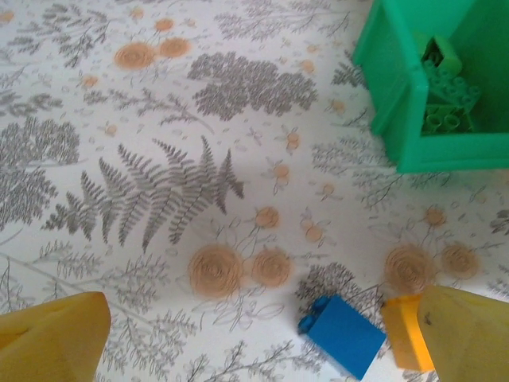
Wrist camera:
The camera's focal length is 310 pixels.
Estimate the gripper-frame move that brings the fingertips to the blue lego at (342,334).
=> Right: 0.049 metres, then down: 0.085 metres, then forward: 0.059 metres
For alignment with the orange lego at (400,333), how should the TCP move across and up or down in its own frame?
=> Right: 0.089 metres, then down: 0.095 metres
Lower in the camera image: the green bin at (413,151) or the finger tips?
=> The finger tips
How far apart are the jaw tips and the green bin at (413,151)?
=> 0.192 metres
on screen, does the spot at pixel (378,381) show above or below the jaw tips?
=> Below
